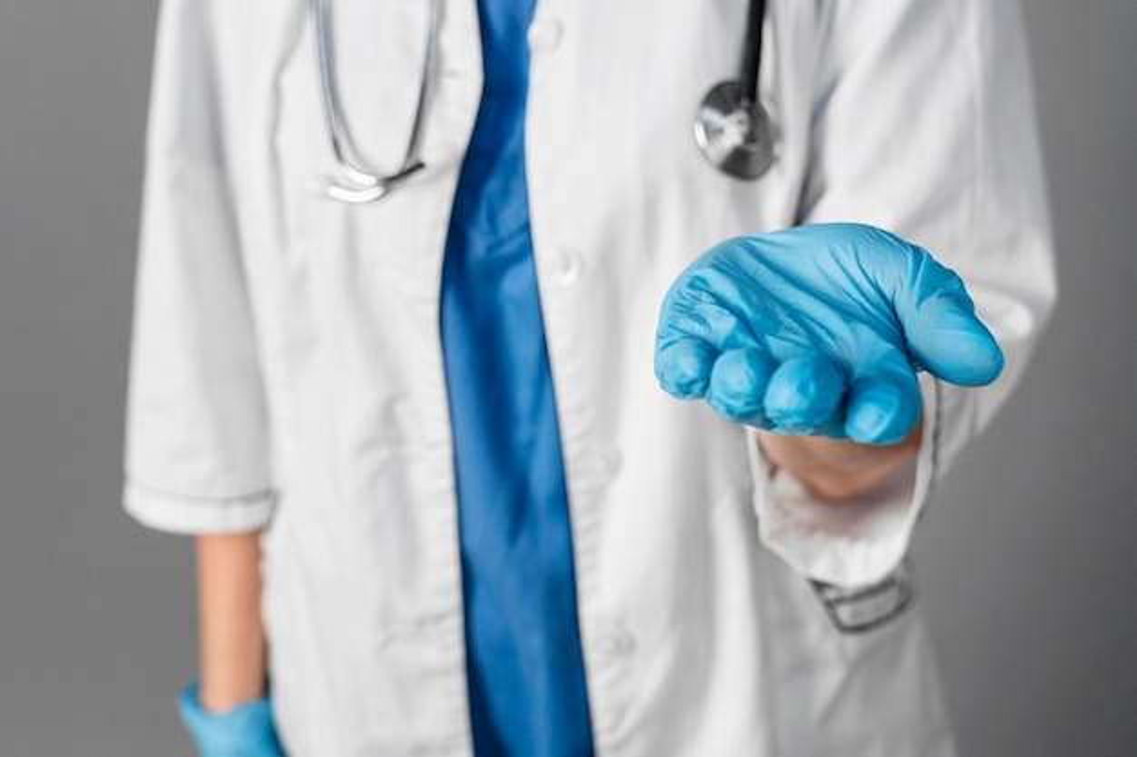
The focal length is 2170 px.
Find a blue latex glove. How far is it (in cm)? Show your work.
Pixel: (820, 333)
Endpoints: (660, 329), (994, 340)
Span in pixels = sqrt((994 - 660)^2 + (340 - 329)^2) = 334 px
Physical span: about 12.9 cm
Depth = focal length * physical span / span in pixels = 2170 * 12.9 / 334 = 83.8 cm
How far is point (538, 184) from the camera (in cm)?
96.2
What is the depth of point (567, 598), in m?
0.99
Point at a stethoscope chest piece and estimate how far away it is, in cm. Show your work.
Pixel: (736, 131)
Endpoints: (716, 84), (754, 178)
Span in pixels = sqrt((754 - 716)^2 + (178 - 84)^2) = 101 px
Physical span: about 4.4 cm
Depth = focal length * physical span / span in pixels = 2170 * 4.4 / 101 = 94.5 cm
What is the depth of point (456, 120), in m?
0.97
